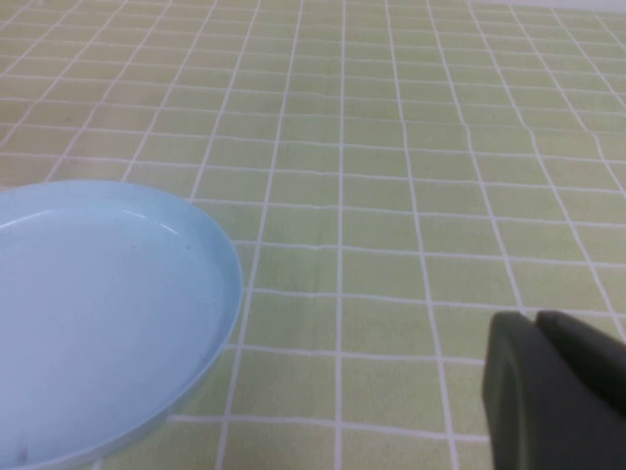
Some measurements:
the spot at 447,119 further from lens than the spot at 334,432
(Y/N)
Y.

What distance separates the spot at 316,336 from the camera? [centimeters] Roughly is fine.
32 centimetres.

Can you tell me whether the spot at 274,377 or the spot at 269,288 is closer to the camera?
The spot at 274,377.

camera to the spot at 452,448 distance pls
[centimeters] Roughly is fine.
27 centimetres.

Let me know the depth of the spot at 187,439. [centimeters] Roughly is fine.
27 centimetres.

Now find how far the spot at 269,288 is from the spot at 316,336. [centimeters] Roughly is fine.
4 centimetres.

